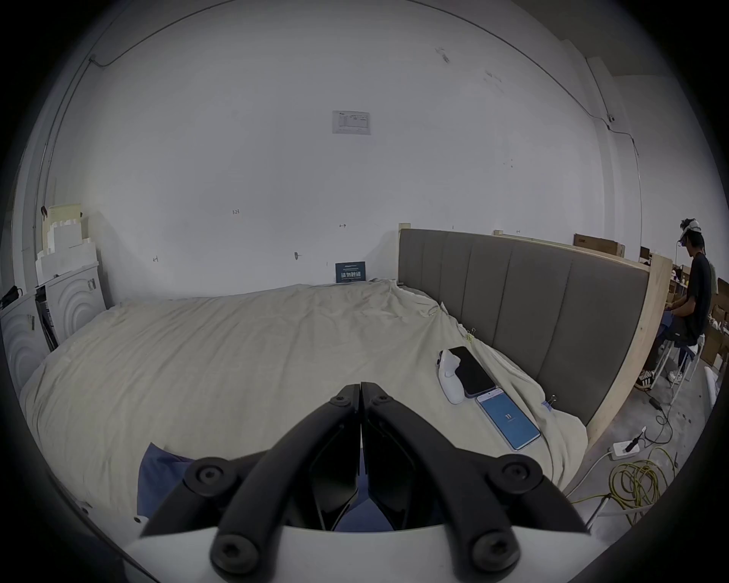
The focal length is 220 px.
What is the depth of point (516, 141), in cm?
122.9
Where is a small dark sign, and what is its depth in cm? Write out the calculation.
Location: (347, 272)
Endpoints: (336, 273), (365, 271)
Size in pixels = sqrt((365 - 336)**2 + (273 - 271)**2) = 29 px
True size ~ 17.4 cm
Distance from the camera = focal length * true size / size in pixels = 220 * 17.4 / 29 = 132.0 cm
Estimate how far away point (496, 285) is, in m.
0.480
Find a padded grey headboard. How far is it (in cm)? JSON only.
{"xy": [537, 300], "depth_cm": 35.8}
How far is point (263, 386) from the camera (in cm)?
42.6
